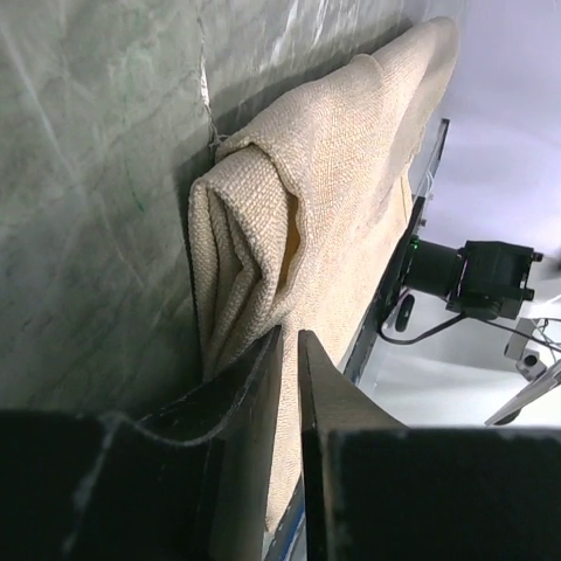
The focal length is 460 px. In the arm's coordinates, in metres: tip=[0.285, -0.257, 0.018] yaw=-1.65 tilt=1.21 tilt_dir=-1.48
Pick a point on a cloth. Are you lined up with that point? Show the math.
Cloth: pixel (300, 209)
Going straight down, the gripper lands at: (284, 337)
Error right in the picture ≈ -0.002 m
Error up in the picture ≈ 0.052 m
Picture right, in the arm's axes = (cos(yaw), sin(yaw)) = (cos(-1.65), sin(-1.65)) = (-0.079, -0.997)
Picture up, in the arm's axes = (-sin(yaw), cos(yaw)) = (0.997, -0.079)
Move = error right · picture right + error up · picture up = -0.002 · (-0.079, -0.997) + 0.052 · (0.997, -0.079) = (0.052, -0.002) m
New position = tip + move = (0.285, -0.257) + (0.052, -0.002) = (0.337, -0.259) m
Length of the move = √(0.052² + (-0.002)²) = 0.052 m
Lined up (within 0.02 m)? 0.052 ≥ 0.02, so no
